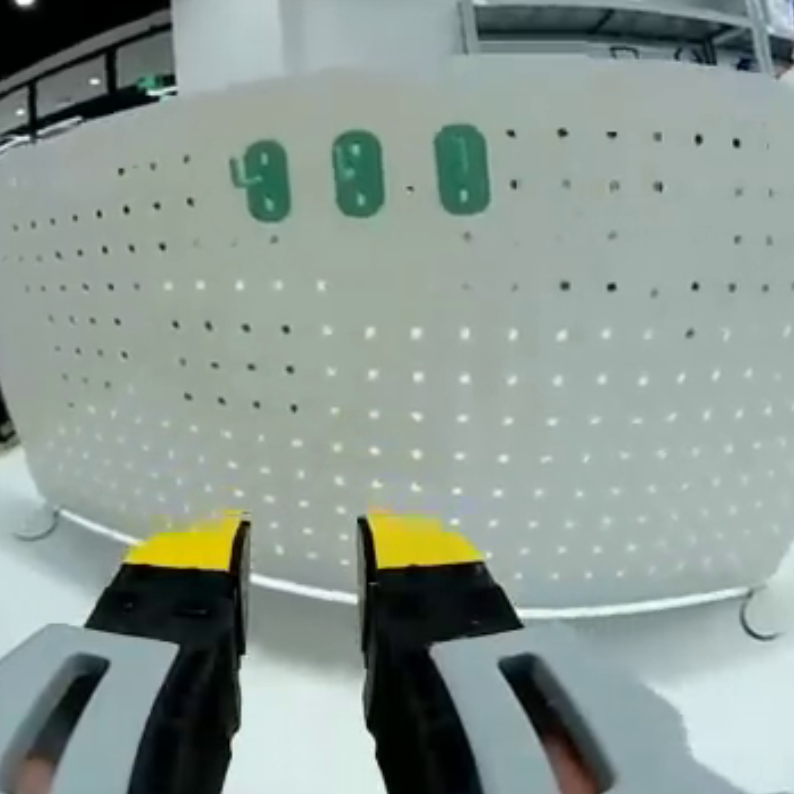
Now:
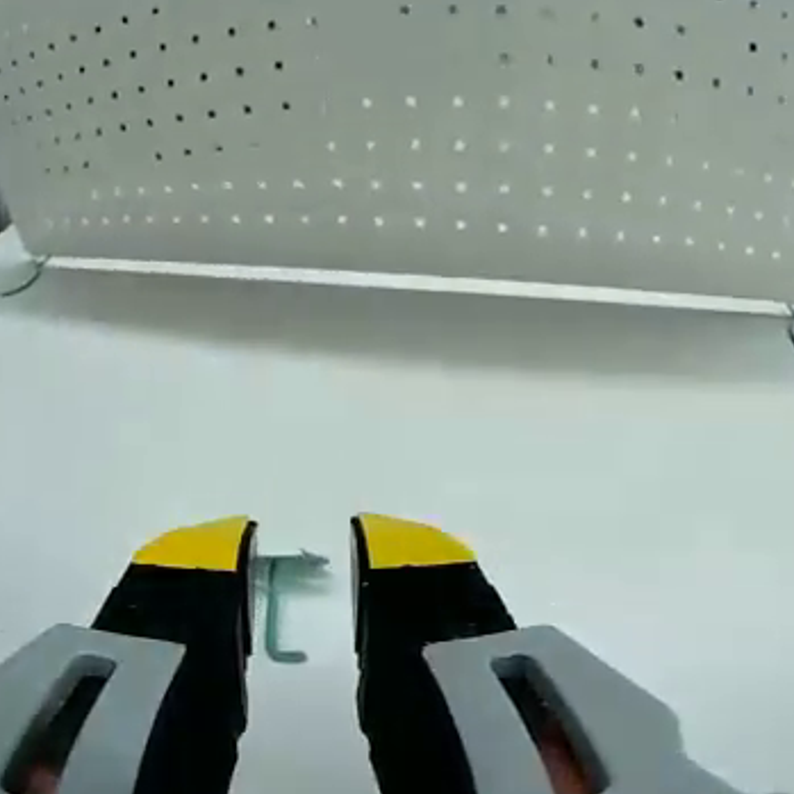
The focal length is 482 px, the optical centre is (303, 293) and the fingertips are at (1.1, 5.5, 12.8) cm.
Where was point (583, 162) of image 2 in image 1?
[577, 468]
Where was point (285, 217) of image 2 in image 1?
[285, 499]
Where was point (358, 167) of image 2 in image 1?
[360, 468]
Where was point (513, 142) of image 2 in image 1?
[511, 455]
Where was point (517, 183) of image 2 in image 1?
[511, 488]
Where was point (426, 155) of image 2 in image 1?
[426, 464]
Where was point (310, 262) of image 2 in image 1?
[310, 576]
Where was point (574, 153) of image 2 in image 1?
[570, 461]
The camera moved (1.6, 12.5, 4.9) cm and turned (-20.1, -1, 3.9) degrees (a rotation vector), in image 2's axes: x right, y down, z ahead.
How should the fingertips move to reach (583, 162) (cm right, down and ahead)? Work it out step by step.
In image 1: (577, 468)
Lens distortion: too large to triangulate
Estimated depth ≈ 23.1 cm
Right of the camera ≈ 15.8 cm
Down from the camera ≈ -7.4 cm
Offset = (right, down, depth) − fingertips = (15.8, -7.4, 23.1) − (1.1, 5.5, 12.8) = (14.7, -12.9, 10.3) cm
Between the fingers? no
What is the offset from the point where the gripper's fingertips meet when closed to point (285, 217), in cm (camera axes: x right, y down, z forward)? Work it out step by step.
In image 1: (285, 499)
Lens distortion: too large to triangulate
Estimated depth ≈ 32.1 cm
Right of the camera = (x − centre x) × depth / focal length = (285 − 303) × 32.1 / 482 = -1.2 cm
Down from the camera = (y − centre y) × depth / focal length = (217 − 293) × 32.1 / 482 = -5.1 cm
Offset = (right, down, depth) − fingertips = (-1.2, -5.1, 32.1) − (1.1, 5.5, 12.8) = (-2.3, -10.6, 19.3) cm
Between the fingers? no
